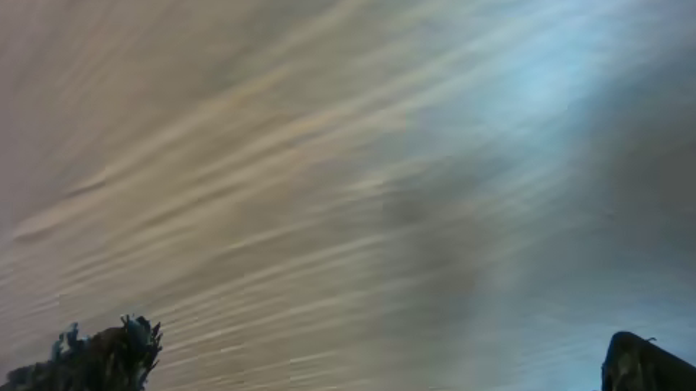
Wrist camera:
which is nearer, the spot at (x=363, y=276) or the spot at (x=168, y=140)
Answer:
spot at (x=363, y=276)
How far is the spot at (x=113, y=279) from me, looking through this camera, in inches? Number only.
Answer:
11.1
Estimate the distance from the camera to the spot at (x=146, y=149). Measure in inches. Number only.
Answer:
9.8
Tell me how far it is between the spot at (x=363, y=276) and the spot at (x=113, y=279). Measure in inches. Number only.
Answer:
6.5
Looking at this photo, what's the depth of the spot at (x=44, y=147), in inches? Number only.
Answer:
11.5
Given 10 inches, is the spot at (x=659, y=90) nearer the camera than that?
Answer:
yes
Taking depth into account, what's the distance between the spot at (x=146, y=149) and the spot at (x=659, y=130), in inches? Number only.
Answer:
9.0
